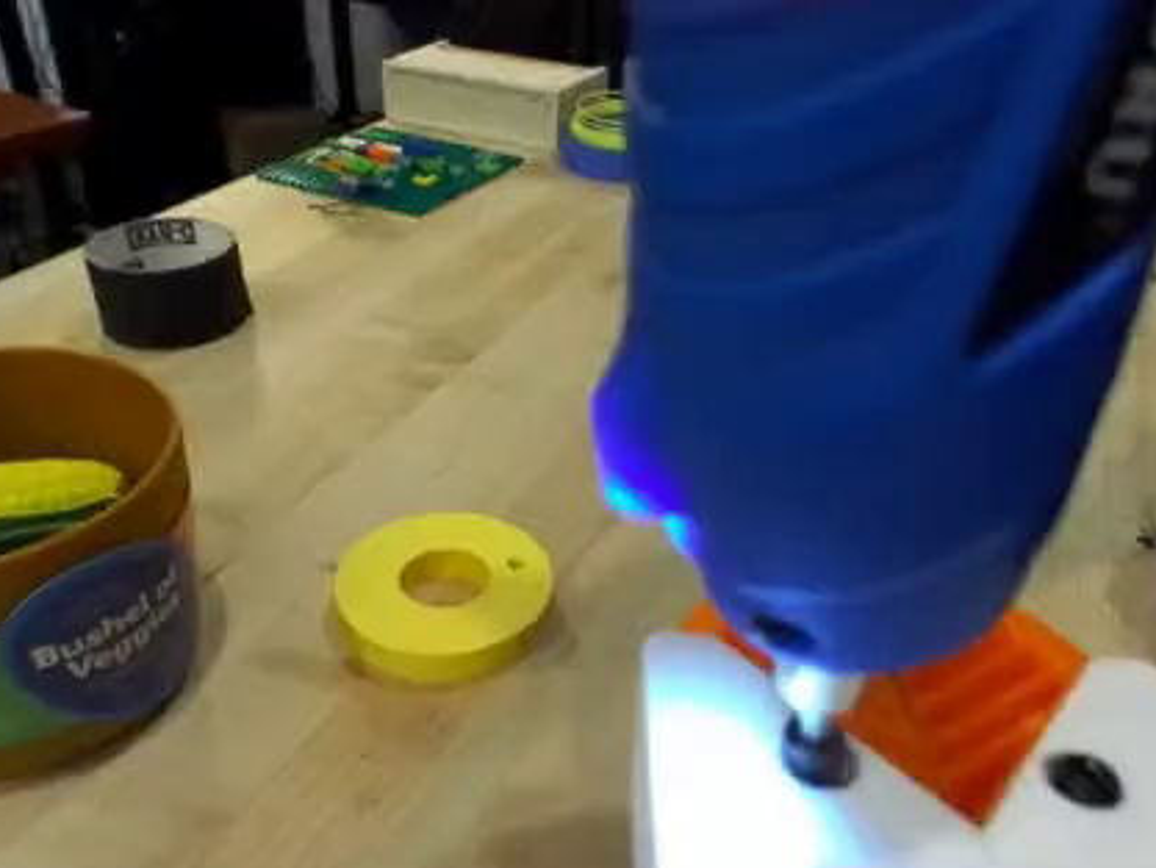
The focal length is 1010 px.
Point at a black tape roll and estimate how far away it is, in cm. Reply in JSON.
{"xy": [164, 262], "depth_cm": 58.8}
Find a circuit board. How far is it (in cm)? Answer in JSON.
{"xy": [378, 167], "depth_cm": 83.7}
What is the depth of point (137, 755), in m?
0.352
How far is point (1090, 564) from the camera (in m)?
0.465
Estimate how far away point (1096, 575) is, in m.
0.460
